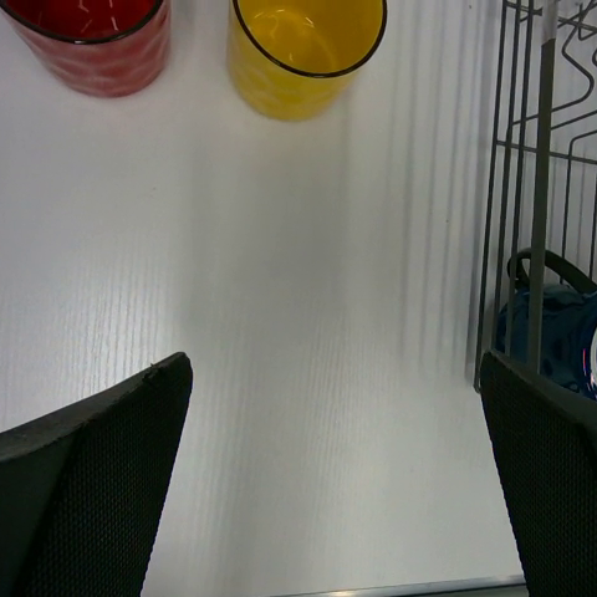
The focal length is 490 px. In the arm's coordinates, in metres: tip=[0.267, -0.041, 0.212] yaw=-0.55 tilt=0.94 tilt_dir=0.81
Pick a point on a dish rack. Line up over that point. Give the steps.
Dish rack: at (540, 187)
Going straight down, the gripper lands at: (254, 336)
Error right in the picture ~ 0.149 m
Error up in the picture ~ 0.086 m
Picture right, in the arm's axes = (cos(yaw), sin(yaw)) = (cos(-0.55), sin(-0.55)) = (0.853, -0.523)
Picture up, in the arm's axes = (-sin(yaw), cos(yaw)) = (0.523, 0.853)
Move = error right * picture right + error up * picture up = 0.149 * (0.853, -0.523) + 0.086 * (0.523, 0.853) = (0.172, -0.005) m
Target = tip + move = (0.267, -0.041) + (0.172, -0.005) = (0.439, -0.046) m
Length of the move = sqrt(0.172**2 + (-0.005)**2) = 0.172 m
Lined up before the move (within 0.02 m)? 0.172 >= 0.02, so no
